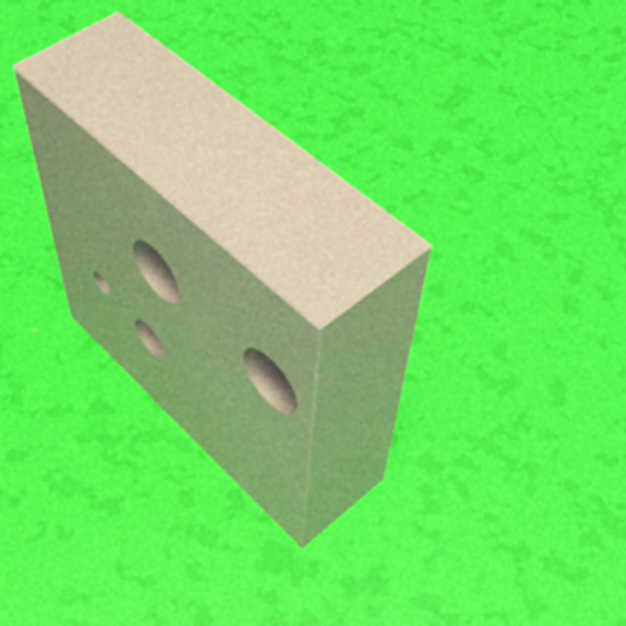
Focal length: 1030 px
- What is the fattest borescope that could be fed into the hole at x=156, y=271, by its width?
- around 0.7 inches
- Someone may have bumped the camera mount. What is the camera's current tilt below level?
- around 52 deg
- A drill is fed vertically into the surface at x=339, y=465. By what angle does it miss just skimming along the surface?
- around 0 deg
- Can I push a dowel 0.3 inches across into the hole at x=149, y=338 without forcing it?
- yes
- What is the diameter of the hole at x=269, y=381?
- around 0.7 inches
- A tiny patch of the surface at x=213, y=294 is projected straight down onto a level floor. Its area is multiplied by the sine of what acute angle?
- around 0 deg
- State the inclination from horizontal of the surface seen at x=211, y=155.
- around 0 deg
